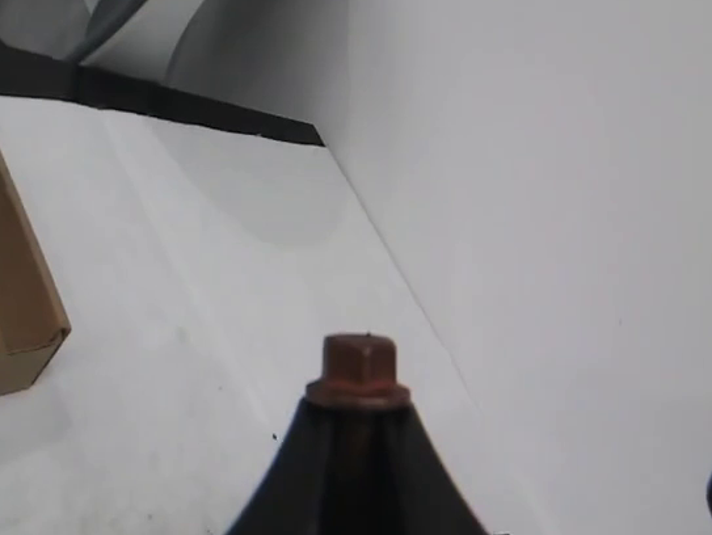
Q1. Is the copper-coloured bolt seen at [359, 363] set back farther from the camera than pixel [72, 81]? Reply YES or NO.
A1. NO

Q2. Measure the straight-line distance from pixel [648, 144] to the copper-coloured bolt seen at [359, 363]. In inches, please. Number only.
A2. 18.6

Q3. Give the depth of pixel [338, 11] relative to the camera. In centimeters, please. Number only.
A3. 65.0

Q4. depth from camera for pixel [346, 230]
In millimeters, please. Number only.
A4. 599

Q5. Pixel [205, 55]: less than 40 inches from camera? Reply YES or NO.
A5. YES

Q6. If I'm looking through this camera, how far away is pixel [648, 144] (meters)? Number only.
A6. 0.503

